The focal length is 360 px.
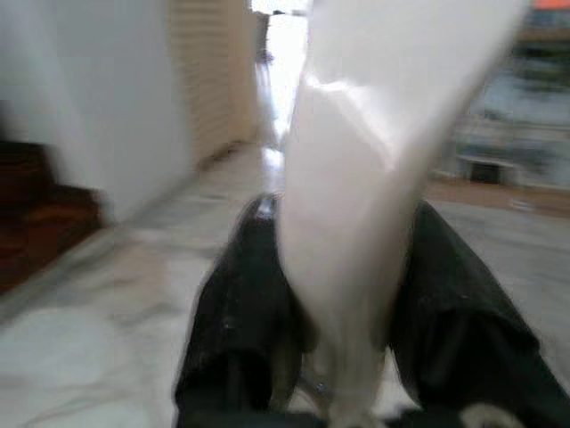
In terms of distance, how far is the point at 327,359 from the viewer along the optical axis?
0.069 m

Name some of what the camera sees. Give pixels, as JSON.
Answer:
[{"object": "dustpan handle", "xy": [374, 178]}]

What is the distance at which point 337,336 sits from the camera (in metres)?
0.064

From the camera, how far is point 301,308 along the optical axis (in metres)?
0.063

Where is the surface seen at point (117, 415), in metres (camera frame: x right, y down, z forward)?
(-0.393, 0.477, 0.830)

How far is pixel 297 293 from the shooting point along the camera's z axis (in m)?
0.062

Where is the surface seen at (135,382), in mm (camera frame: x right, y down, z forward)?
(-373, 429, 887)

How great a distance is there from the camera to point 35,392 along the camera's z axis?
2.883 ft

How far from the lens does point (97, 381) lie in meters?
0.891

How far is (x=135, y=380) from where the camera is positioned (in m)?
0.889

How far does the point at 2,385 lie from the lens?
0.896m
